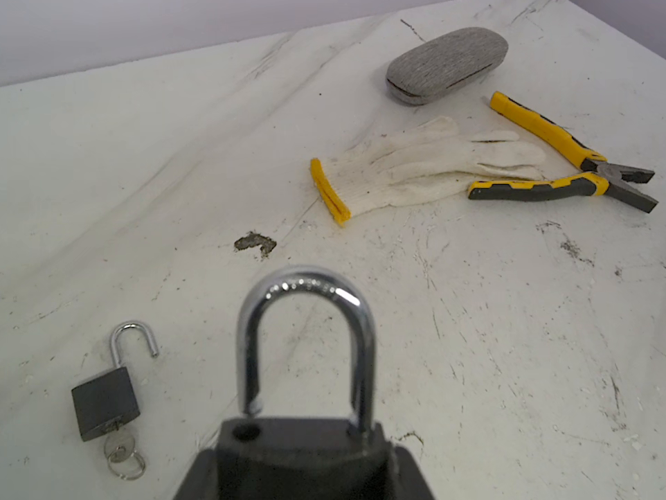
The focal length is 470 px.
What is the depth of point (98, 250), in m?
0.347
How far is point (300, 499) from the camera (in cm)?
8.4
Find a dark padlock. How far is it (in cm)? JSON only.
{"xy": [300, 468], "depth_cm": 8.4}
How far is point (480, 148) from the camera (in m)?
0.415
